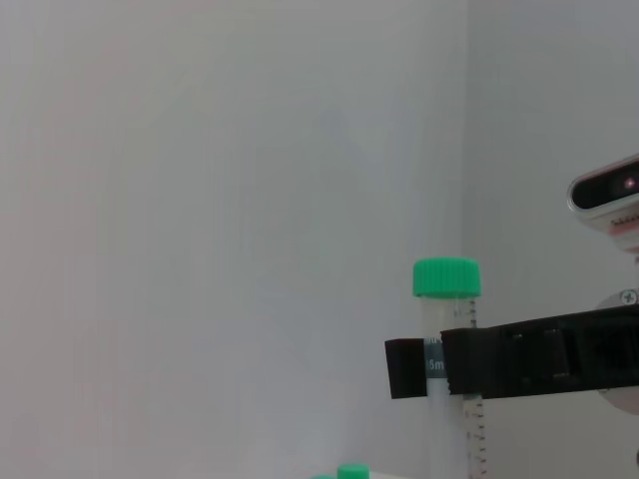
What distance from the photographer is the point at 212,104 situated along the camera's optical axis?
509 mm

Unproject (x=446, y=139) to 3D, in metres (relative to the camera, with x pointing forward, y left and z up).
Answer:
(0.793, -0.174, 0.134)

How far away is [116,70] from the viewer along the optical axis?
1.460 feet

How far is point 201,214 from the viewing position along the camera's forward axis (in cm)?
49.8

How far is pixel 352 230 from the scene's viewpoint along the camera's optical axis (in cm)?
64.5

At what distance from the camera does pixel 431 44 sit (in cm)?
76.9

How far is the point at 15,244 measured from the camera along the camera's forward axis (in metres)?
0.390

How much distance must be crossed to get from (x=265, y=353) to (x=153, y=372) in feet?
0.376

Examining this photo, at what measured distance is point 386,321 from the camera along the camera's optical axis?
687 millimetres

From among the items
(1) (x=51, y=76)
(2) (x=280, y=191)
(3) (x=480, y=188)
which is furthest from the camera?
(3) (x=480, y=188)

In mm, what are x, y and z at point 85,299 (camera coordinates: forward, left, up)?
(424, 157, -40)

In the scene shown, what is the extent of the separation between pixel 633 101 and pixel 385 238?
318 millimetres

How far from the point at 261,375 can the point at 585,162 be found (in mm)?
459

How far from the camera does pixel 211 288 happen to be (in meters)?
0.504

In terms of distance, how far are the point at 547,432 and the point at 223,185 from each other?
20.19 inches

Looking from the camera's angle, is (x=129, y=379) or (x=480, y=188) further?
(x=480, y=188)

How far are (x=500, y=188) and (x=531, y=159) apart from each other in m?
0.051

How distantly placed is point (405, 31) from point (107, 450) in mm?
557

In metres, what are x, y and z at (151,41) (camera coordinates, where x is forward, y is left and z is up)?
(0.467, 0.123, 0.153)

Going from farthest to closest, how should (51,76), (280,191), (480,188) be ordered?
(480,188) > (280,191) > (51,76)

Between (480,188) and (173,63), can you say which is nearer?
(173,63)

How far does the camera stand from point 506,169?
0.782m

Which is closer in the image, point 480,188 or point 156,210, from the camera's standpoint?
point 156,210
